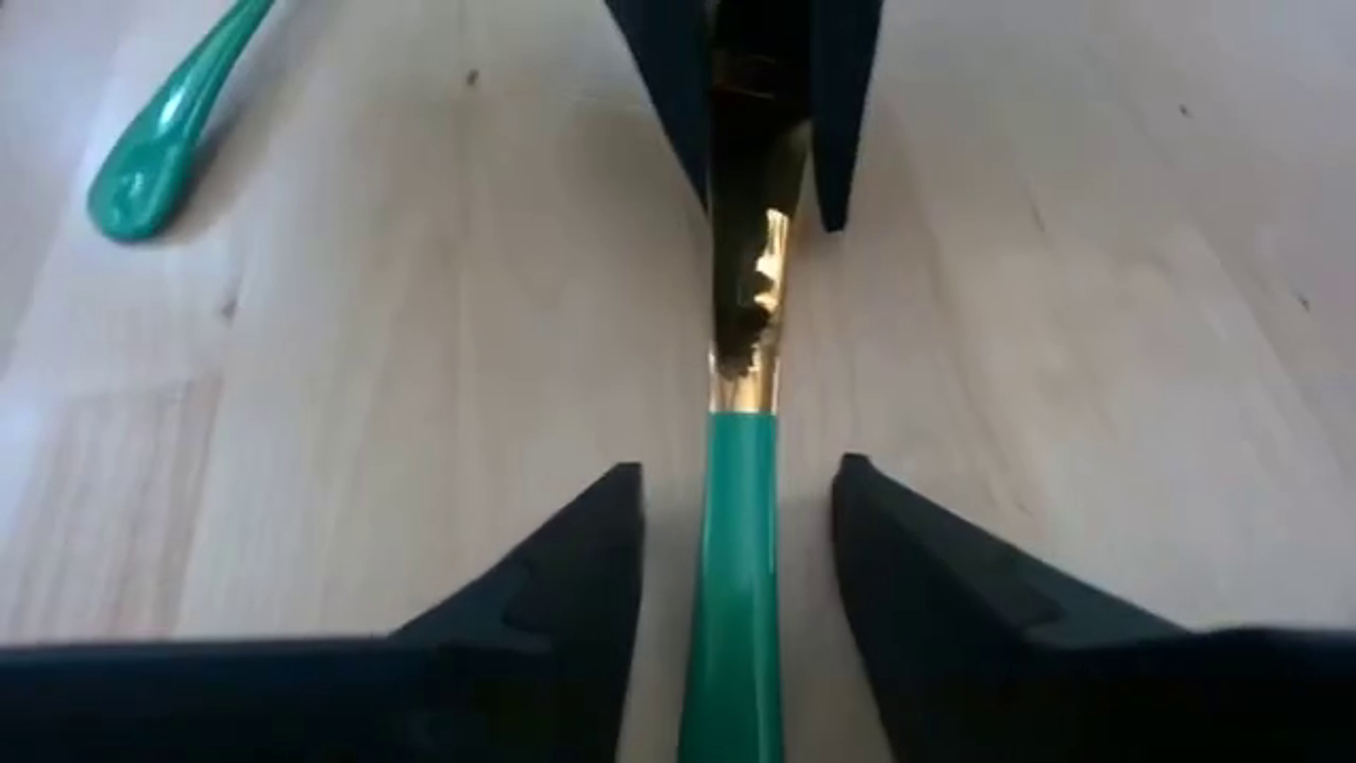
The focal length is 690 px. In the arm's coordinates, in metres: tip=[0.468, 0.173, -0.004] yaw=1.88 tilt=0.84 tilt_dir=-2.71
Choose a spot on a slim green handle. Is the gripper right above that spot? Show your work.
Slim green handle: pixel (742, 528)
Going straight down, the gripper lands at: (744, 500)
Offset right in the picture ~ -0.001 m
Offset up in the picture ~ -0.006 m
Picture right, in the arm's axes = (cos(yaw), sin(yaw)) = (cos(1.88), sin(1.88)) = (-0.304, 0.953)
Picture up, in the arm's axes = (-sin(yaw), cos(yaw)) = (-0.953, -0.304)
Move = offset right * picture right + offset up * picture up = -0.001 * (-0.304, 0.953) + (-0.006) * (-0.953, -0.304) = (0.006, 0.001) m
Target = tip + move = (0.468, 0.173) + (0.006, 0.001) = (0.474, 0.174) m
Distance to move = sqrt(0.006**2 + 0.001**2) = 0.006 m
Lined up (within 0.02 m)? 0.006 < 0.02, so yes
